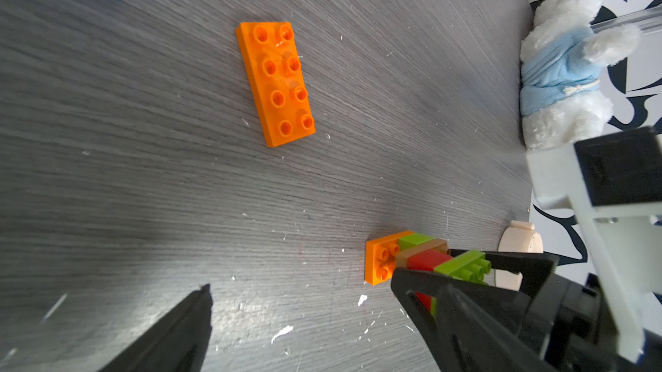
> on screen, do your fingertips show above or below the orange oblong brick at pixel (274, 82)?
Below.
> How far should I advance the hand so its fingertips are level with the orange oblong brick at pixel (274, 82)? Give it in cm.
Roughly 8.2 cm.
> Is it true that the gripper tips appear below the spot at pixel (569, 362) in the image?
No.
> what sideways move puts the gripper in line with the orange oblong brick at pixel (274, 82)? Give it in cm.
2.6 cm left.
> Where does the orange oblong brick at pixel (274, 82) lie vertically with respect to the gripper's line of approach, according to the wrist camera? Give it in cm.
6.6 cm up.
